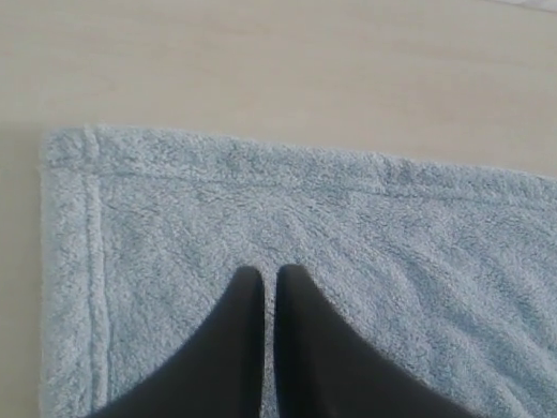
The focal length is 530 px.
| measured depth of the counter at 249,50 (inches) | 11.3 |
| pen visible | No. |
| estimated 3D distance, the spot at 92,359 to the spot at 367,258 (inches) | 5.2 |
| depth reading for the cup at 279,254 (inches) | Not in this picture. |
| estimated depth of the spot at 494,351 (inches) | 10.5 |
